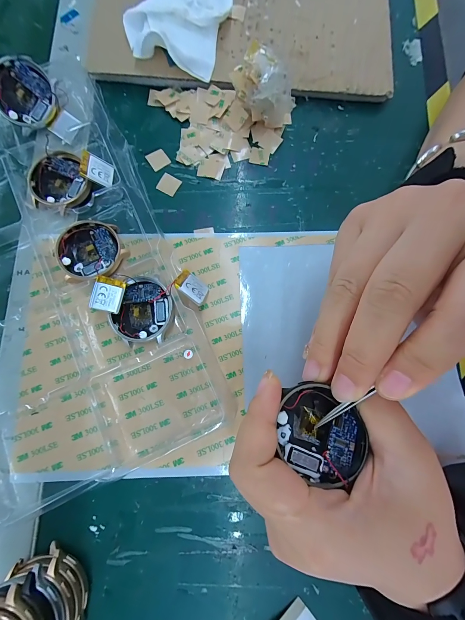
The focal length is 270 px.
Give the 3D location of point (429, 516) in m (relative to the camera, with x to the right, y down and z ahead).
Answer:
(0.078, 0.083, 0.103)

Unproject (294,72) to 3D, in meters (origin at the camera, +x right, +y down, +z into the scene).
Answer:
(0.050, -0.189, 0.241)

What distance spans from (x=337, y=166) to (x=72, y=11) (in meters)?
0.273

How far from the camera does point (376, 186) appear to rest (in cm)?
23.0

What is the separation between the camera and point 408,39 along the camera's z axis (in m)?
0.268

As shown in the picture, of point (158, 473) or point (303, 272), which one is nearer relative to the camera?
point (158, 473)

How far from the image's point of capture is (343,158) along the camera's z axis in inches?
9.31

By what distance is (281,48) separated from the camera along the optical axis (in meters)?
0.249

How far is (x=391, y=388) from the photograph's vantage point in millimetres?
108

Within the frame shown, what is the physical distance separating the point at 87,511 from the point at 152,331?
12.0cm

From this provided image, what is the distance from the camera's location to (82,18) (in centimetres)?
26.7

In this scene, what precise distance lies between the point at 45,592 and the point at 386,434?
0.181m

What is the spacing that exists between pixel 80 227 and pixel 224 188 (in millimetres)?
112

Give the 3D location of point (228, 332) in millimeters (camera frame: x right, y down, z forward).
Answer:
(-3, 18, 194)

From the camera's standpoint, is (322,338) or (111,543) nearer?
(322,338)

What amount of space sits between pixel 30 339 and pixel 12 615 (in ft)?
0.475

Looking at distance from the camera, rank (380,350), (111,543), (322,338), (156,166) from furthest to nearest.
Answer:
(156,166) > (111,543) > (322,338) > (380,350)

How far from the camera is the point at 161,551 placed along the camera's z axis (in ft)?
0.509

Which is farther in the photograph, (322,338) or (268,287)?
(268,287)

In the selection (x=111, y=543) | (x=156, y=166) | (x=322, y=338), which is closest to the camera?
(x=322, y=338)

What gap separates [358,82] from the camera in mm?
244

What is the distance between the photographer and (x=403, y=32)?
27.1 cm

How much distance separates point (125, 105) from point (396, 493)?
316mm
